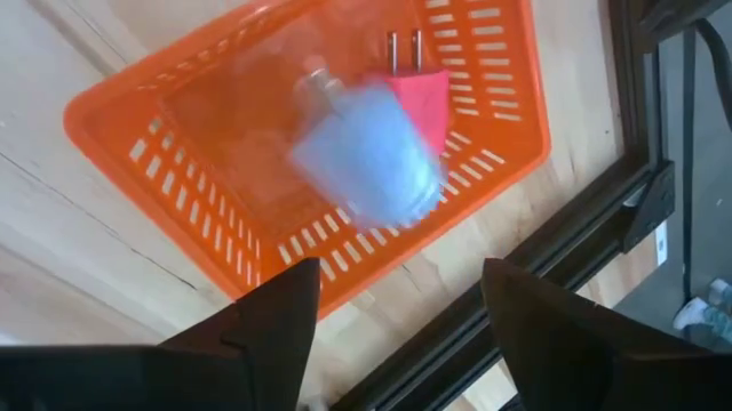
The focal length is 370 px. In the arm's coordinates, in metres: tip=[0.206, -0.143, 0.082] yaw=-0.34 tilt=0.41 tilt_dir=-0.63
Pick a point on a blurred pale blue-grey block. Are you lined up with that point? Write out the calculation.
Blurred pale blue-grey block: at (366, 154)
Spot straight below the gripper: (331, 184)
Error right in the picture ~ 0.013 m
Error up in the picture ~ 0.015 m
Picture right, in the arm's axes = (cos(yaw), sin(yaw)) = (cos(-0.34), sin(-0.34)) = (0.943, -0.333)
Picture up, in the arm's axes = (-sin(yaw), cos(yaw)) = (0.333, 0.943)
Move = error right * picture right + error up * picture up = 0.013 * (0.943, -0.333) + 0.015 * (0.333, 0.943) = (0.017, 0.010) m
Goal = tip + move = (0.206, -0.143) + (0.017, 0.010) = (0.223, -0.133) m
Length of the move = sqrt(0.017**2 + 0.010**2) = 0.01972 m
Lined up (within 0.02 m)? 0.01972 < 0.02, so yes
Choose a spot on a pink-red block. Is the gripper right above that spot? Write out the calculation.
Pink-red block: at (429, 97)
Spot straight below the gripper: (331, 184)
Error right in the picture ~ 0.046 m
Error up in the picture ~ 0.035 m
Picture right, in the arm's axes = (cos(yaw), sin(yaw)) = (cos(-0.34), sin(-0.34)) = (0.943, -0.333)
Picture up, in the arm's axes = (-sin(yaw), cos(yaw)) = (0.333, 0.943)
Move = error right * picture right + error up * picture up = 0.046 * (0.943, -0.333) + 0.035 * (0.333, 0.943) = (0.055, 0.018) m
Goal = tip + move = (0.206, -0.143) + (0.055, 0.018) = (0.261, -0.125) m
Length of the move = sqrt(0.055**2 + 0.018**2) = 0.058 m
Lined up (within 0.02 m)? 0.058 >= 0.02, so no
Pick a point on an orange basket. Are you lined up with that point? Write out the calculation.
Orange basket: at (286, 247)
Spot straight below the gripper: (331, 184)
Error right in the picture ~ -0.021 m
Error up in the picture ~ -0.038 m
Picture right, in the arm's axes = (cos(yaw), sin(yaw)) = (cos(-0.34), sin(-0.34)) = (0.943, -0.333)
Picture up, in the arm's axes = (-sin(yaw), cos(yaw)) = (0.333, 0.943)
Move = error right * picture right + error up * picture up = -0.021 * (0.943, -0.333) + (-0.038) * (0.333, 0.943) = (-0.032, -0.029) m
Goal = tip + move = (0.206, -0.143) + (-0.032, -0.029) = (0.174, -0.172) m
Length of the move = sqrt((-0.032)**2 + (-0.029)**2) = 0.043 m
Lined up (within 0.02 m)? 0.043 >= 0.02, so no
